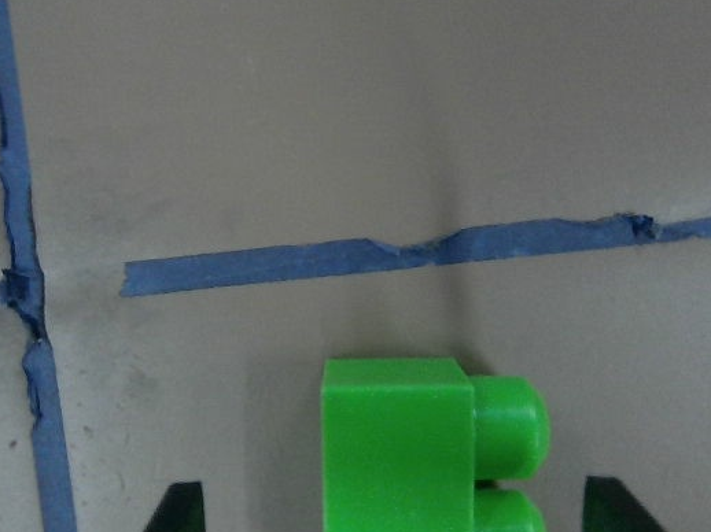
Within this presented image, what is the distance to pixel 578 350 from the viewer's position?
18.6 centimetres

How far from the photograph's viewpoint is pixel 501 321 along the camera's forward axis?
186 millimetres

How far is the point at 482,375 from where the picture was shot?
0.613ft

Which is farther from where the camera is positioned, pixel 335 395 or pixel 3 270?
pixel 3 270

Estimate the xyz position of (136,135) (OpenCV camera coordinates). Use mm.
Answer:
(-63, -38, 182)

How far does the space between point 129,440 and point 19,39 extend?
121 millimetres

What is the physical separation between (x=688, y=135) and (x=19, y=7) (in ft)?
0.63

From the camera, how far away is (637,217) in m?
0.18

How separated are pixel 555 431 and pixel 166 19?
163 millimetres

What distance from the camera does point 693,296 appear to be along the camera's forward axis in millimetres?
185

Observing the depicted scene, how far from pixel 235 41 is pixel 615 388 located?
0.15 m

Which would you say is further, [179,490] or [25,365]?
[25,365]

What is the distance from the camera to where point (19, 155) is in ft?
0.60

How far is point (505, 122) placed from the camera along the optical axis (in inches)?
7.14

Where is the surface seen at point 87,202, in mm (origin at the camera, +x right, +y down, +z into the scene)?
(-78, -18, 183)

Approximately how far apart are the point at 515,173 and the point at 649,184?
0.04m

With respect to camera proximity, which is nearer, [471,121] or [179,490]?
[179,490]

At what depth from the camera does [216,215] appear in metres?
0.18

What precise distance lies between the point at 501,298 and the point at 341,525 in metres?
0.08

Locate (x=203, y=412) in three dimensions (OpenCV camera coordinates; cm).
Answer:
(-4.5, 4.3, 18.8)

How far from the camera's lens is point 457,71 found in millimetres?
180
